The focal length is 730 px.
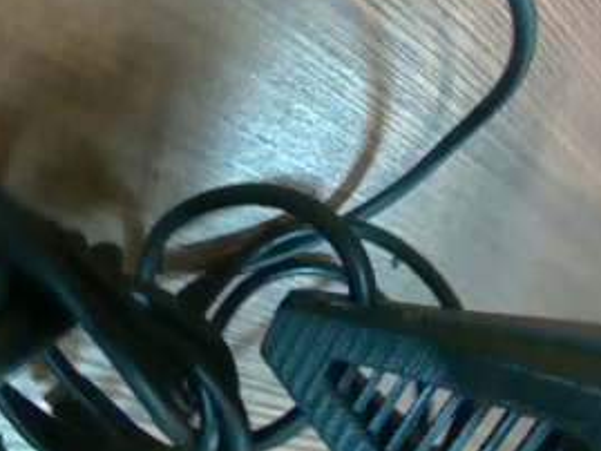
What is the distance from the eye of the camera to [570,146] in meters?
0.309

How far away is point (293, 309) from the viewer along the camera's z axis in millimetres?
157

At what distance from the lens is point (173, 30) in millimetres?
181

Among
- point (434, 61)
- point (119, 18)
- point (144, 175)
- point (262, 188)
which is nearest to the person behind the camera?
point (119, 18)

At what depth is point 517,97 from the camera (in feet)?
0.902

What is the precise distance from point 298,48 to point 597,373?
11.6 centimetres

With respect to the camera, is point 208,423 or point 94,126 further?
point 94,126

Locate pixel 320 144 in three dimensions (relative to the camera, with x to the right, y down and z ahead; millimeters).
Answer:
(5, -25, 229)

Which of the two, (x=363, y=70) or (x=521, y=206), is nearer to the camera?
(x=363, y=70)

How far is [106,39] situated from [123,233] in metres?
0.056

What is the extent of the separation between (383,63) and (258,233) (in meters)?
0.064

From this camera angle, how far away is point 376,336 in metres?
0.148

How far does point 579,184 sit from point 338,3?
0.533ft

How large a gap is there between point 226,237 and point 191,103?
0.049m

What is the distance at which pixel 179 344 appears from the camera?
15.6 cm

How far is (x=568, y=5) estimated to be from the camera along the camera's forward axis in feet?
0.877

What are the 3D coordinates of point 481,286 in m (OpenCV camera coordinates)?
(0.073, 0.026, 0.322)

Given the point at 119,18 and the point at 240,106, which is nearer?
the point at 119,18

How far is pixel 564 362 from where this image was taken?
0.454ft

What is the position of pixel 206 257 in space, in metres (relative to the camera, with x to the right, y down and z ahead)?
(-0.030, 0.010, 0.224)

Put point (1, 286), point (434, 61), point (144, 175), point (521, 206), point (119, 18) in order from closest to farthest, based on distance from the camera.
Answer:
1. point (1, 286)
2. point (119, 18)
3. point (144, 175)
4. point (434, 61)
5. point (521, 206)

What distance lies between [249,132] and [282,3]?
3.7 centimetres

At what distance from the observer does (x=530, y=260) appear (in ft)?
1.093
